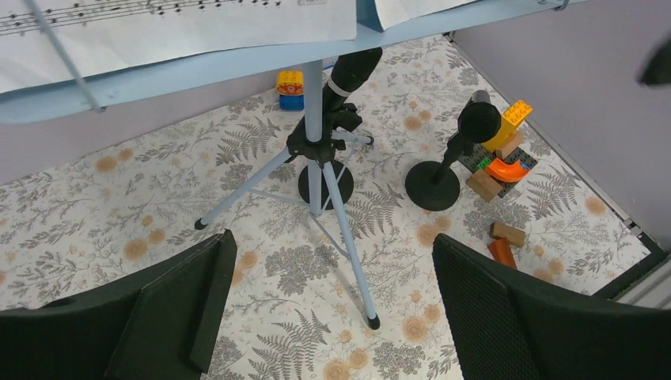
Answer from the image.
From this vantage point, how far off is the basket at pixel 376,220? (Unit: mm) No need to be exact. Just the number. not in the image
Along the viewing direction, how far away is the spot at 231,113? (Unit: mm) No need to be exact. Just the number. 753
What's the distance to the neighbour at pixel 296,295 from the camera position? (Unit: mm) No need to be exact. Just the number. no neighbour in this image
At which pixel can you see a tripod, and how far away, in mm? 316,150, 409 millimeters
